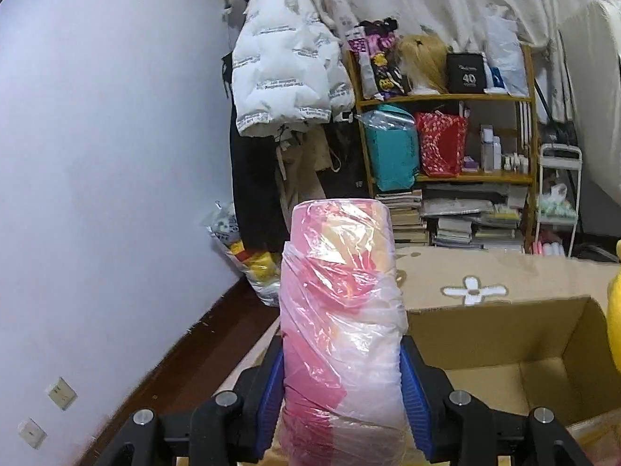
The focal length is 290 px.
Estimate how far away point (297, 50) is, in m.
0.685
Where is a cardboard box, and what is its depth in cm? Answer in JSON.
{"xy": [522, 357], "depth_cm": 30.1}
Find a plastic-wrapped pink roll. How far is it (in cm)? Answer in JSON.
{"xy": [340, 295], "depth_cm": 10.8}
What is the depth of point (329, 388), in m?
0.096
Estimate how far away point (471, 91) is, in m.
0.840
